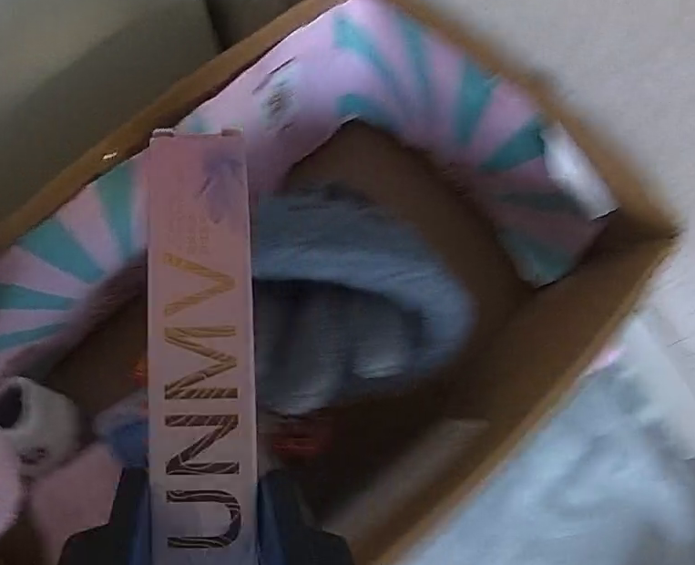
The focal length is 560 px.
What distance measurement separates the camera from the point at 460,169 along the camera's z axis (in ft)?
0.872

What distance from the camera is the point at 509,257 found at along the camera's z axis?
0.903ft

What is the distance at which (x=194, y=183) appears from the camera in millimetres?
127

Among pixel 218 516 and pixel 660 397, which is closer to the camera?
pixel 218 516

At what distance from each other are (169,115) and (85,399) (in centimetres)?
14.9

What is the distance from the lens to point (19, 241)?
20.2cm

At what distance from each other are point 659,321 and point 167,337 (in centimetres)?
20.4

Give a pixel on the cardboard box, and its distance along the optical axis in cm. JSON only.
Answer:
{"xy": [602, 307], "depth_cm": 18.7}

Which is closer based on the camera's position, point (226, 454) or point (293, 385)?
point (226, 454)

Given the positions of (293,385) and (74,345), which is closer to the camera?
(293,385)

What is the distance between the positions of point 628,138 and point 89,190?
0.205 meters

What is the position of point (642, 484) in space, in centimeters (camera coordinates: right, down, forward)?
(16.2, 9.7, 25.2)

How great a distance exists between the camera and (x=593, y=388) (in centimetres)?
26.7

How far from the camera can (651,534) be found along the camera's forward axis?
244 mm

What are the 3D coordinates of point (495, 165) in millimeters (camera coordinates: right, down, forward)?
(68, -51, 240)

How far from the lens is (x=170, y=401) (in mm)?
113

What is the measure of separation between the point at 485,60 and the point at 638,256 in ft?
0.299

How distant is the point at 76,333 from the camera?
25.4 centimetres
